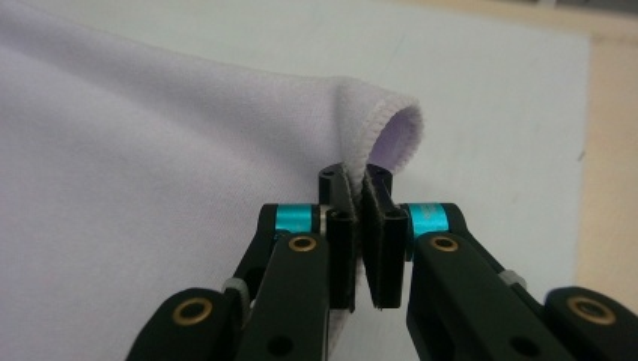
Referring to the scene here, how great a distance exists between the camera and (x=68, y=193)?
184 mm

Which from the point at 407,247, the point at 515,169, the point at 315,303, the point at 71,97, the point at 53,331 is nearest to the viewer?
the point at 315,303

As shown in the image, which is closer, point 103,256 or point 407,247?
point 407,247

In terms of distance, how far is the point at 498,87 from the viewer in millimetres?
211

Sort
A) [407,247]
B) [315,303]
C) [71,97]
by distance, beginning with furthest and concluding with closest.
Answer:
[71,97] → [407,247] → [315,303]

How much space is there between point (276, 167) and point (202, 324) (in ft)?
0.38

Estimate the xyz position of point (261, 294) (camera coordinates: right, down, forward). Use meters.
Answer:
(-0.010, 0.020, 0.056)

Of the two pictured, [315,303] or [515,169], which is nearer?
[315,303]

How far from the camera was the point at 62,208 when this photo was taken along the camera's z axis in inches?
7.06

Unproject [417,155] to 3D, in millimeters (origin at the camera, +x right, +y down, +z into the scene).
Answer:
(55, -14, 183)

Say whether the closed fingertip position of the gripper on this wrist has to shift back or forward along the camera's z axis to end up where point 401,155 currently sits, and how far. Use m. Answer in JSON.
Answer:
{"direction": "forward", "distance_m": 0.038}

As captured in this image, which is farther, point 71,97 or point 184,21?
point 184,21

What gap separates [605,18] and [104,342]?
38.7 centimetres

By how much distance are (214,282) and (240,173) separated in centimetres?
5.6

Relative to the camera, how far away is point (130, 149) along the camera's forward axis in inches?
7.24

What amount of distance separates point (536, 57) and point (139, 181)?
0.878 ft

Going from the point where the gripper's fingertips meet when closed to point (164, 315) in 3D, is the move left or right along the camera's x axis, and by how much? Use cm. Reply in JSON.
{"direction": "left", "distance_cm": 3.4}

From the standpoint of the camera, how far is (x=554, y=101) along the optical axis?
20.1cm

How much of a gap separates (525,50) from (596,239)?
5.79 inches

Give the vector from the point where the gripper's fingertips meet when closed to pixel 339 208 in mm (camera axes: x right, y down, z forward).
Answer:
(-4, 1, -29)

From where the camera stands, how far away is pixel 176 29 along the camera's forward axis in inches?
11.24

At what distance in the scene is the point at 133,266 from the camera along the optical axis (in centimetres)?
15.5

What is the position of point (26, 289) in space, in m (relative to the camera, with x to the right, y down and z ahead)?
(-0.138, 0.052, 0.153)

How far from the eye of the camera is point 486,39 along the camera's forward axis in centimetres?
24.2

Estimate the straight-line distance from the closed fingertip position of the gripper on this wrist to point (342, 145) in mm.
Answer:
23

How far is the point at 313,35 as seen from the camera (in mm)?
262

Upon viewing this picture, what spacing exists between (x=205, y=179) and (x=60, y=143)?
10.4 centimetres
